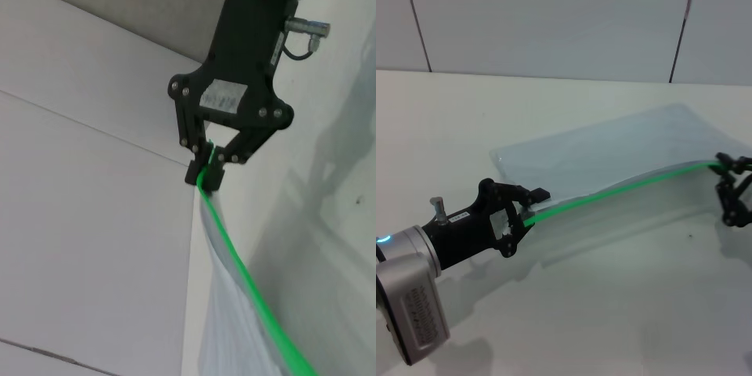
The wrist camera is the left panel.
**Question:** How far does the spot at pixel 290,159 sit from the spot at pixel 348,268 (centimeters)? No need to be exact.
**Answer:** 17 cm

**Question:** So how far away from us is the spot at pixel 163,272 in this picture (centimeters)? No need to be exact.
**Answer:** 64 cm

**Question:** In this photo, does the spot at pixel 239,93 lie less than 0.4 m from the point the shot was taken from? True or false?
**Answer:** True

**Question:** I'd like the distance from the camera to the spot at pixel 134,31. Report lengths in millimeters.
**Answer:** 951 mm

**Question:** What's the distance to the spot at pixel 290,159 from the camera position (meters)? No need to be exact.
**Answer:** 0.47 m

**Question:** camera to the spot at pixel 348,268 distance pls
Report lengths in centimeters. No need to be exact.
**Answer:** 32 cm

